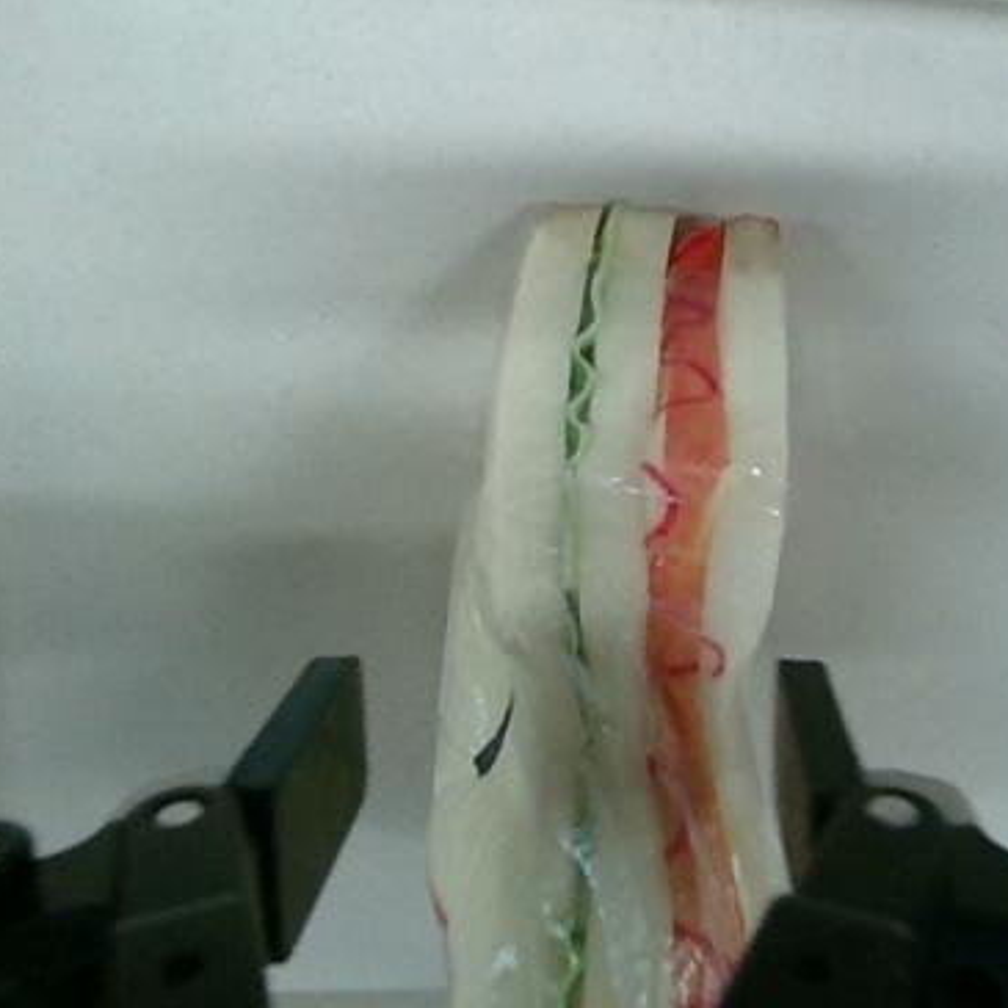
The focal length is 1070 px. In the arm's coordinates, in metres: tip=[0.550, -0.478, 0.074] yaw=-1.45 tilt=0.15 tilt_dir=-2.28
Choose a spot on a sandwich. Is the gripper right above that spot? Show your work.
Sandwich: at (625, 512)
Where the gripper would land: (573, 688)
Offset right in the picture ≈ 0.010 m
Offset up in the picture ≈ 0.026 m
Picture right, in the arm's axes = (cos(yaw), sin(yaw)) = (cos(-1.45), sin(-1.45)) = (0.121, -0.993)
Picture up, in the arm's axes = (-sin(yaw), cos(yaw)) = (0.993, 0.121)
Move = offset right * picture right + offset up * picture up = 0.010 * (0.121, -0.993) + 0.026 * (0.993, 0.121) = (0.027, -0.007) m
New position = tip + move = (0.550, -0.478) + (0.027, -0.007) = (0.577, -0.485) m
Length of the move = sqrt(0.027^2 + (-0.007)^2) = 0.028 m
Lined up (within 0.02 m)? 0.028 >= 0.02, so no
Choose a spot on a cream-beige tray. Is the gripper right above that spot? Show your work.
Cream-beige tray: at (150, 236)
Where the gripper would land: (573, 688)
Offset right in the picture ≈ -0.076 m
Offset up in the picture ≈ 0.063 m
Picture right, in the arm's axes = (cos(yaw), sin(yaw)) = (cos(-1.45), sin(-1.45)) = (0.121, -0.993)
Picture up, in the arm's axes = (-sin(yaw), cos(yaw)) = (0.993, 0.121)
Move = offset right * picture right + offset up * picture up = -0.076 * (0.121, -0.993) + 0.063 * (0.993, 0.121) = (0.053, 0.083) m
New position = tip + move = (0.550, -0.478) + (0.053, 0.083) = (0.603, -0.395) m
Length of the move = sqrt(0.053^2 + 0.083^2) = 0.098 m
Lined up (within 0.02 m)? 0.098 >= 0.02, so no
